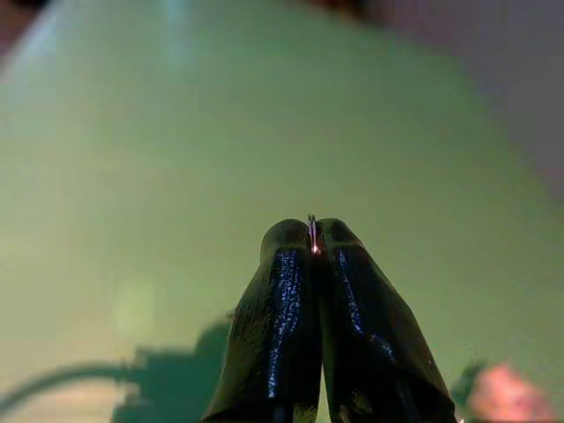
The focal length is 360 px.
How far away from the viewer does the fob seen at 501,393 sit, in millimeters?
around 155 millimeters
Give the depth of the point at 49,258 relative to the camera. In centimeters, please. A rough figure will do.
around 15 centimeters
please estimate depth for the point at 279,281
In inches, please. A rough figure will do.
around 3 inches
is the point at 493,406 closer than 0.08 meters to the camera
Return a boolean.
false
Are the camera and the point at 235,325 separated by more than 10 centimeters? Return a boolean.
false
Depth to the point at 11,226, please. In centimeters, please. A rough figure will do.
around 15 centimeters
